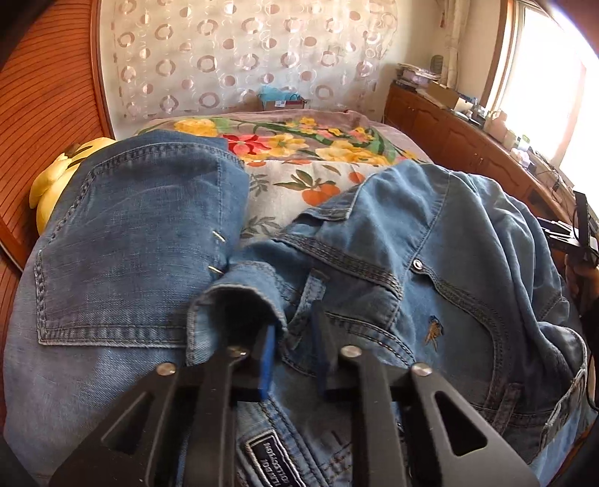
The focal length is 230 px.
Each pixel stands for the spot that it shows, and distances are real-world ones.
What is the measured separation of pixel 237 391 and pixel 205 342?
26 millimetres

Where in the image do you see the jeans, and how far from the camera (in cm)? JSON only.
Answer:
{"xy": [431, 285], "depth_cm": 13.9}

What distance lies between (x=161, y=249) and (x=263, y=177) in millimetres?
136

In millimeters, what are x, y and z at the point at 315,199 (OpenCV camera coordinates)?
(18, -46, 197)

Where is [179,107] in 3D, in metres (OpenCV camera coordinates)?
(-0.848, -1.073, 1.323)

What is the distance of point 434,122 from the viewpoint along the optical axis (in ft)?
3.957

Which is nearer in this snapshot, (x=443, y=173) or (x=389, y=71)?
(x=443, y=173)

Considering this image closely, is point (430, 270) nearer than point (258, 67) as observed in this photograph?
Yes

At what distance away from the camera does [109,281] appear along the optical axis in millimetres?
75

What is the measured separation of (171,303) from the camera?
0.265 ft

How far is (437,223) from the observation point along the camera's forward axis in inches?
6.82

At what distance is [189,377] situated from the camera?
0.213 feet

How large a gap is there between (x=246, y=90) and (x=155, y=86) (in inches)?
27.40

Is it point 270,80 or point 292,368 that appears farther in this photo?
point 270,80

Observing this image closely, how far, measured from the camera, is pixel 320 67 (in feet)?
4.340

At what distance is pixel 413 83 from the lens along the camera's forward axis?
127.7 cm

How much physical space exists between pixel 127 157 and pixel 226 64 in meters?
1.662

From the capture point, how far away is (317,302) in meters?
0.116

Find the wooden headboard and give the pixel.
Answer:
(45, 112)
